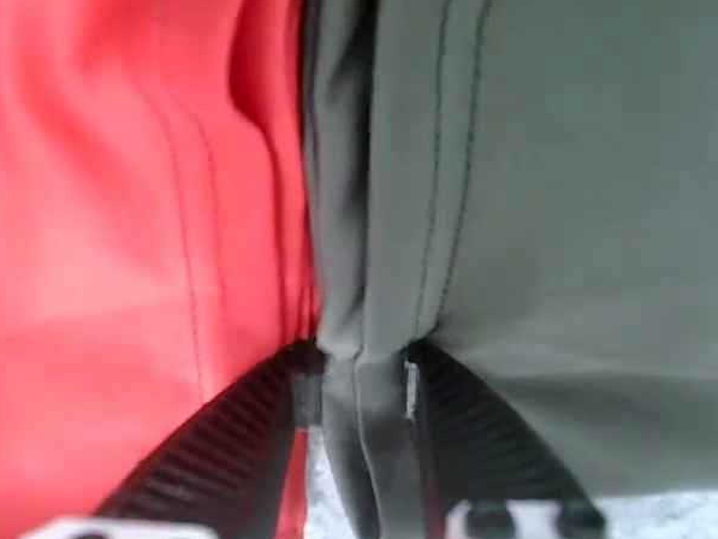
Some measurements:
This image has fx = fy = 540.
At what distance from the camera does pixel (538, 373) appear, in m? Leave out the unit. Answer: 0.133
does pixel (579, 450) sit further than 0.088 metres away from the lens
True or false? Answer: True
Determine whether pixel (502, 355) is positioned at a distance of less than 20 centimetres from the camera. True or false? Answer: True
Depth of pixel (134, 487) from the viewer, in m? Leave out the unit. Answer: 0.084
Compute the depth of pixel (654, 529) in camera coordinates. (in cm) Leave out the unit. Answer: 18.1
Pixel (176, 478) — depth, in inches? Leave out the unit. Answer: 3.4
